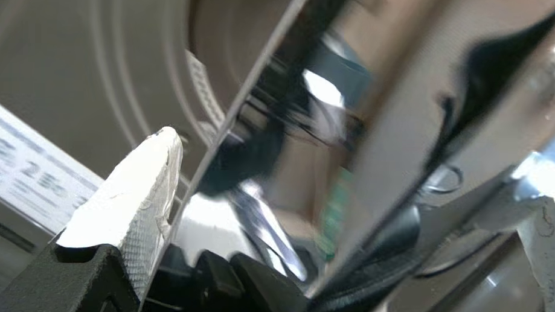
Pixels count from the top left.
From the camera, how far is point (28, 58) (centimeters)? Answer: 42.6
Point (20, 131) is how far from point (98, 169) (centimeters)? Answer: 8.8
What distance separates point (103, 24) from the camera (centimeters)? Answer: 43.0
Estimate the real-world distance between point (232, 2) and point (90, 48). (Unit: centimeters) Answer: 16.0
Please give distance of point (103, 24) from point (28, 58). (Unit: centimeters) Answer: 8.3
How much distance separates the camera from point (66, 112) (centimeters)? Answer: 44.2
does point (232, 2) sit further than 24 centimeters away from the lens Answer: yes
